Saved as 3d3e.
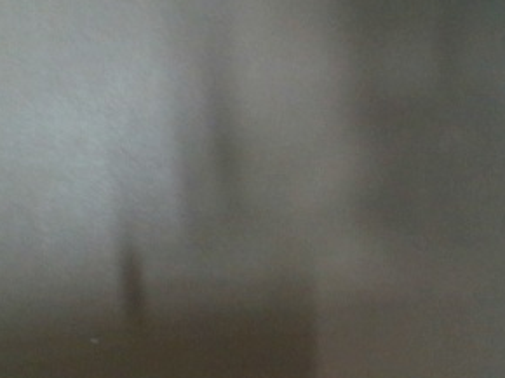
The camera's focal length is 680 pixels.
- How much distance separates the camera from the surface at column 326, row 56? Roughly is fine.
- 11 in
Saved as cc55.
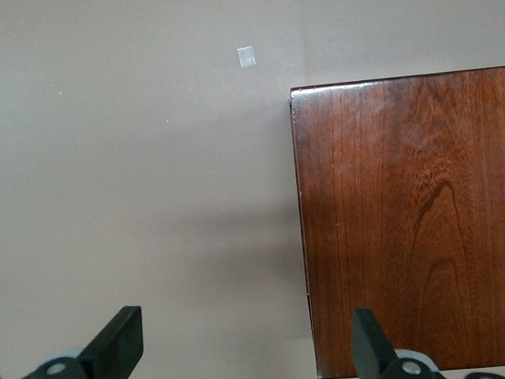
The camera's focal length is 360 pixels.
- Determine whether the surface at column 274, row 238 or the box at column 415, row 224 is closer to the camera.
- The box at column 415, row 224
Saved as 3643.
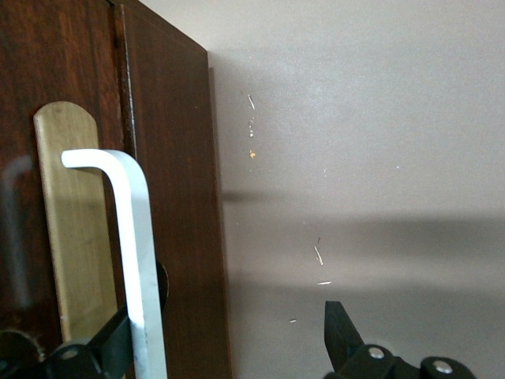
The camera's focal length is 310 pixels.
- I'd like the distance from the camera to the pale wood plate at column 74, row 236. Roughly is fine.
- 5 in
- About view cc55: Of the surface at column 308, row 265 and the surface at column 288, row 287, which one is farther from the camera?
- The surface at column 288, row 287
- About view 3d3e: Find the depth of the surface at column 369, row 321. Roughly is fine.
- 12 in
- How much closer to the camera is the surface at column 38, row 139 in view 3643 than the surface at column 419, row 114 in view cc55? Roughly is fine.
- 10 in
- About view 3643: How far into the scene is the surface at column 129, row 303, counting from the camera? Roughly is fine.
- 5 in
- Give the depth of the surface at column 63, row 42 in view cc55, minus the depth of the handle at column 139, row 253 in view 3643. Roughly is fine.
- 18 in
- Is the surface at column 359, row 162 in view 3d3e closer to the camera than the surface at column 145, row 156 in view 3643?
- No
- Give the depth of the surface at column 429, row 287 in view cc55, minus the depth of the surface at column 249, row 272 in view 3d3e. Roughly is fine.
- 3 in
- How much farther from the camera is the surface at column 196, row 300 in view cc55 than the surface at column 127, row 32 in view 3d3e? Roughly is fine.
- 14 in
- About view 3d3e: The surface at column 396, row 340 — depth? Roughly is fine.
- 12 in
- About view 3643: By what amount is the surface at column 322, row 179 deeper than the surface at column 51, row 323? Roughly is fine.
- 5 in
